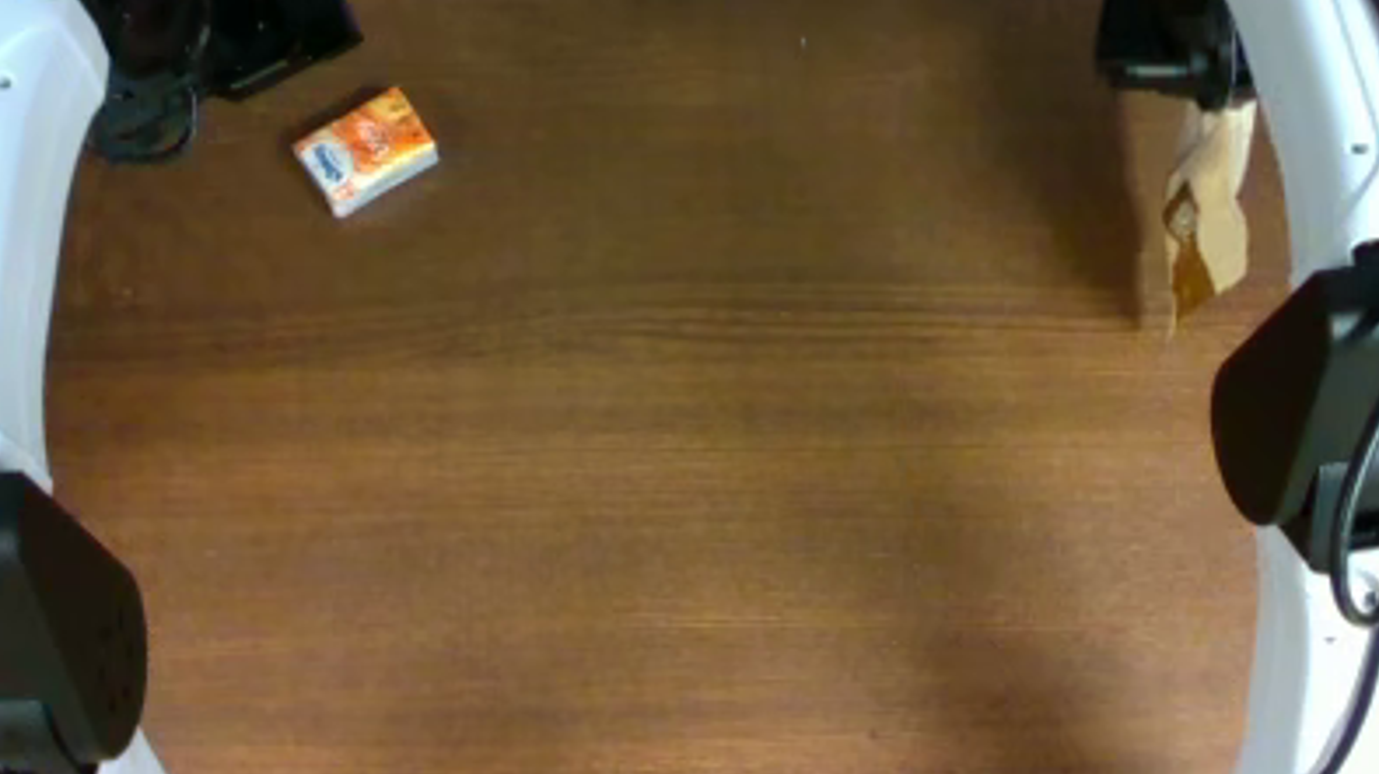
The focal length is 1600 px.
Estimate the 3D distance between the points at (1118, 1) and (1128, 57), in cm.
3.2
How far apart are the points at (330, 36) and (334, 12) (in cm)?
1.1
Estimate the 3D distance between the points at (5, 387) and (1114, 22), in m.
0.535
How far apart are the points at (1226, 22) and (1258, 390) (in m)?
0.221
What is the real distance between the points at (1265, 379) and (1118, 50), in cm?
25.3
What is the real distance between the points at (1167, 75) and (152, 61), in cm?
46.6
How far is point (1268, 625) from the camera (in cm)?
63.7
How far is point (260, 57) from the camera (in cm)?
72.1
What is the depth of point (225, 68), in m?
0.723
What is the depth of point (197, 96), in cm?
72.5
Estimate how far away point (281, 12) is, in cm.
72.0
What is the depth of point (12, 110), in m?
0.511
